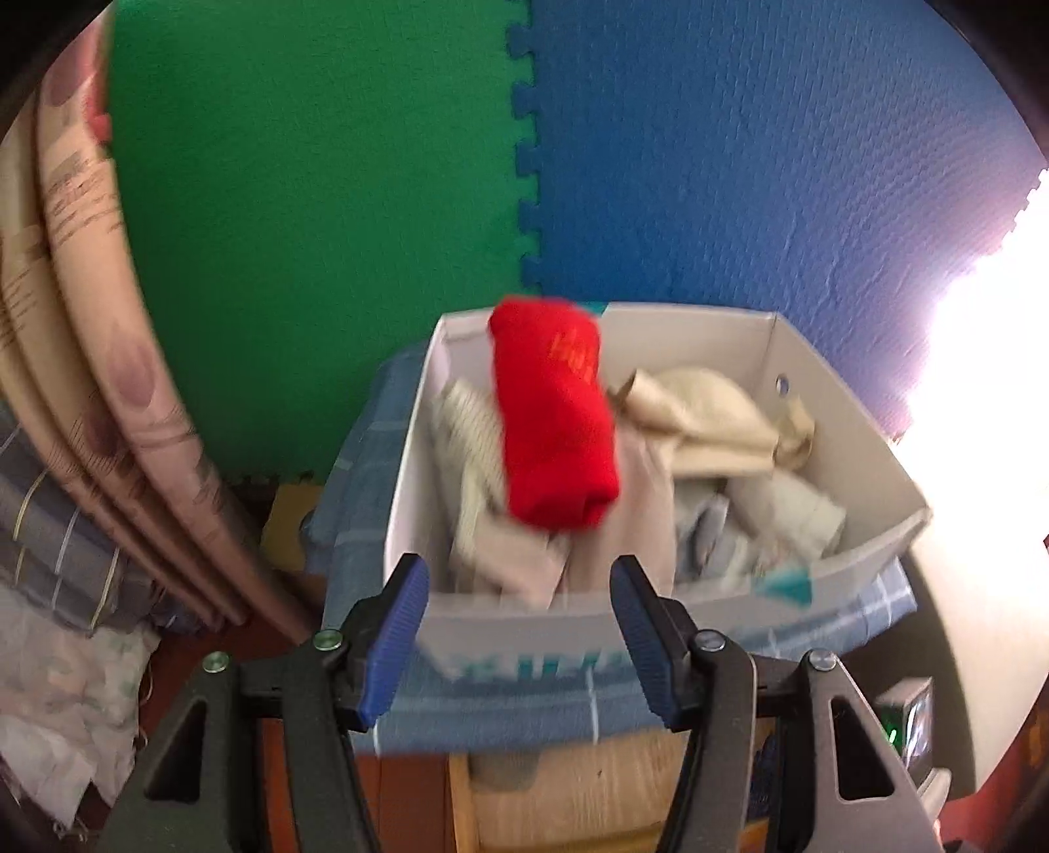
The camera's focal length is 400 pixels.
**Let's figure out how wide the red garment is.**
5.0 cm

**Can you tell how far the blue checked cloth is from the camera?**
19.2 cm

**How far back from the lens is the red garment?**
17.2 cm

